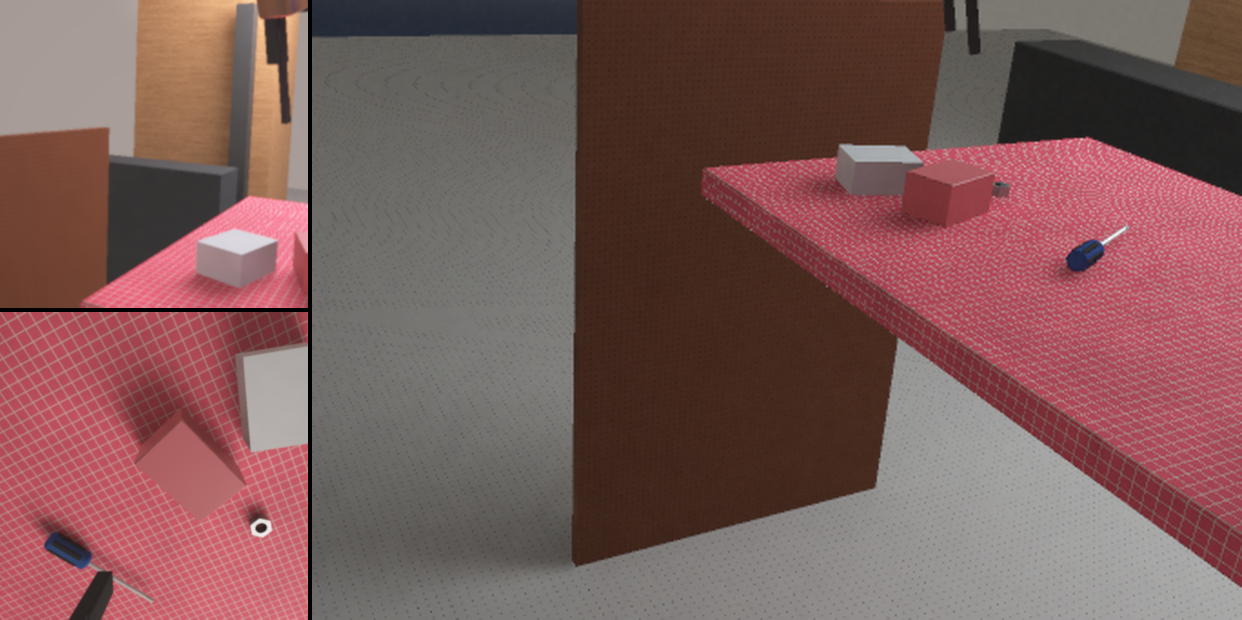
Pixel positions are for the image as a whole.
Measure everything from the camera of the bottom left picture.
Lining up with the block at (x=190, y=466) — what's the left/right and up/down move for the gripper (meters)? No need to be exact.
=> 0.01m to the left, then 0.03m up.
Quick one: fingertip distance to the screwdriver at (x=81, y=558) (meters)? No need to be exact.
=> 0.21m.
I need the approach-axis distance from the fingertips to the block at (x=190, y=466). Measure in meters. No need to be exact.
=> 0.12m.
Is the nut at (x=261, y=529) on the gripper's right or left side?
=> Right.
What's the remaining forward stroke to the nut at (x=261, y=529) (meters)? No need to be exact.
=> 0.17m.
